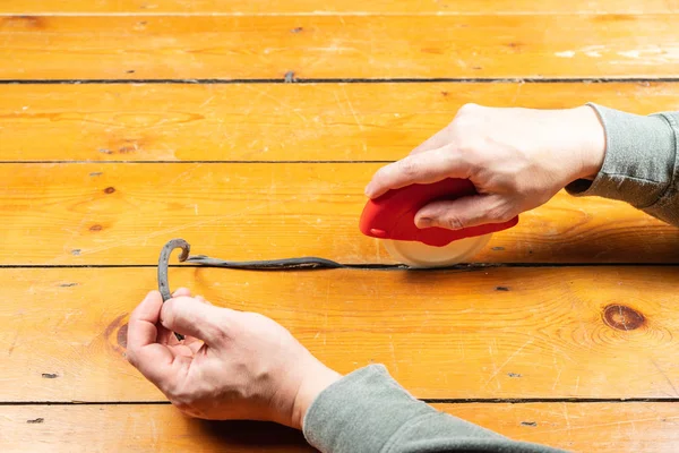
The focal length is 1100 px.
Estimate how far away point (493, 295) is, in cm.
88.3
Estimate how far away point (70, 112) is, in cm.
99.4
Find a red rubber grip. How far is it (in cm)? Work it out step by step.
Location: (409, 204)
Edges: (361, 215), (517, 216)
Size in pixels = sqrt((517 - 361)^2 + (216 - 215)^2) = 156 px
True size ≈ 12.0 cm
Depth = focal length * true size / size in pixels = 1100 * 12.0 / 156 = 84.6 cm
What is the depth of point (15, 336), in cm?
85.6
